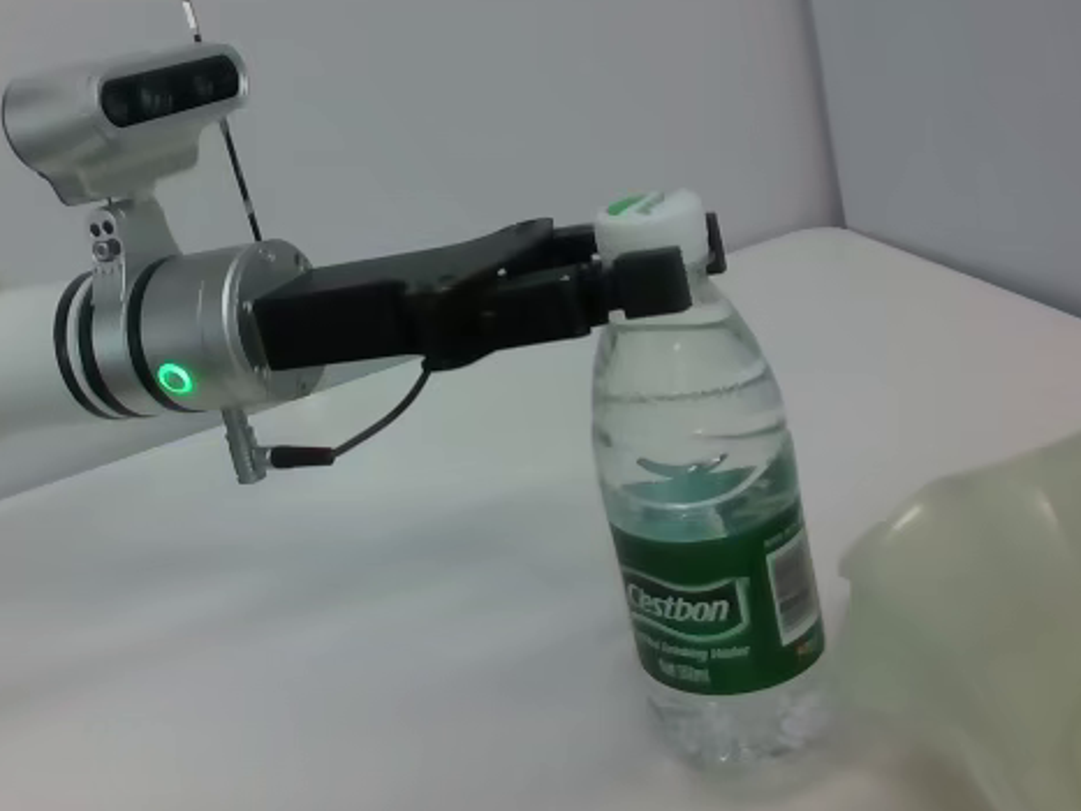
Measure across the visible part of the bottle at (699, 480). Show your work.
Real size ≈ 18.4 cm
Edge pixels: (642, 196), (756, 762)
Apparent size = √((756 − 642)² + (762 − 196)²) = 577 px
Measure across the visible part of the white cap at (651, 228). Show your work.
Real size ≈ 3.1 cm
Edge pixels: (593, 228), (704, 228)
Apparent size = 704 − 593 = 111 px
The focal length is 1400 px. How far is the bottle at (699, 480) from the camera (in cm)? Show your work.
Distance from the camera = focal length × real size / apparent size = 1400 × 18.4 / 577 = 44.6 cm
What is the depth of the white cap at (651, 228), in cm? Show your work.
Distance from the camera = focal length × real size / apparent size = 1400 × 3.1 / 111 = 39.1 cm
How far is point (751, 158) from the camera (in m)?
0.892
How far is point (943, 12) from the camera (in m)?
0.737
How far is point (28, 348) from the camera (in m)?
0.516
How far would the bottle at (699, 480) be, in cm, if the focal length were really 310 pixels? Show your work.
Distance from the camera = focal length × real size / apparent size = 310 × 18.4 / 577 = 9.9 cm
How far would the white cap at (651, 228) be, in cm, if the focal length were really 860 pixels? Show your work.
Distance from the camera = focal length × real size / apparent size = 860 × 3.1 / 111 = 24.0 cm
